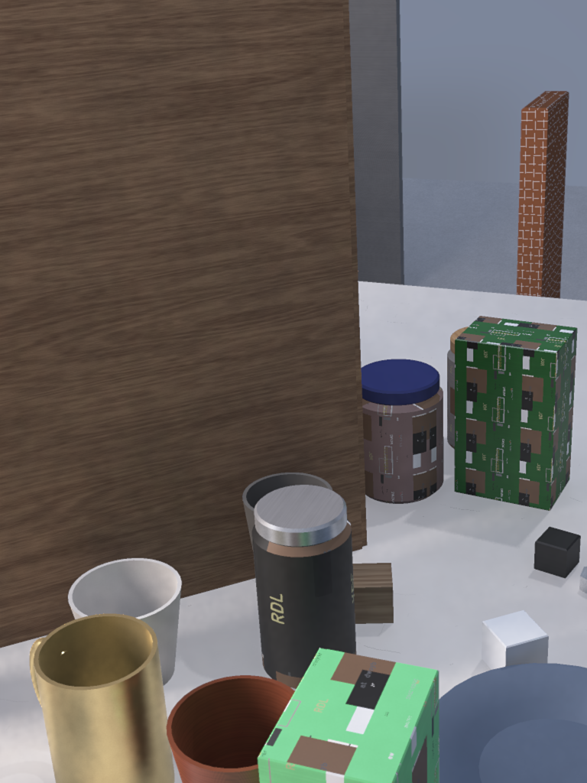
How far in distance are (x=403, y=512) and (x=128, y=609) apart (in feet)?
0.996

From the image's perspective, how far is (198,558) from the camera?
0.942m

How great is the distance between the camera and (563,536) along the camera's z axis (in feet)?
3.122

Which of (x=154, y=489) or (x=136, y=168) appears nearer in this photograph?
(x=136, y=168)

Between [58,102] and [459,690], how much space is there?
49.8 centimetres

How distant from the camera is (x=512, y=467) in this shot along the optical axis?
104.8 cm

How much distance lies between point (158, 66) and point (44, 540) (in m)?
0.375

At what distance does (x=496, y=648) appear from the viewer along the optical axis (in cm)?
82.3

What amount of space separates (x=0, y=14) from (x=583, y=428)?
74.9 cm

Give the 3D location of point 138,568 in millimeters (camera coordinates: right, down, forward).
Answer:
(-121, 138, 869)

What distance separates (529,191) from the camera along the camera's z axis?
238.9cm

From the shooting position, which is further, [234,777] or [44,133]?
[44,133]

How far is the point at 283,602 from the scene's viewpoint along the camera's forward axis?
0.796 metres

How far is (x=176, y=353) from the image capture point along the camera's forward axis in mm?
866

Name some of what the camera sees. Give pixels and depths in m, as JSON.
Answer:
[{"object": "mug", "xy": [107, 714], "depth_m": 0.681}, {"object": "jar", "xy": [303, 579], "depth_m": 0.784}]

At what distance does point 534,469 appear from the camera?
1037mm

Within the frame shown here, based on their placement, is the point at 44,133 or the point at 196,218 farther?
the point at 196,218

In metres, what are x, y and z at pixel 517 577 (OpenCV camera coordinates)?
(0.192, 0.159, 0.950)
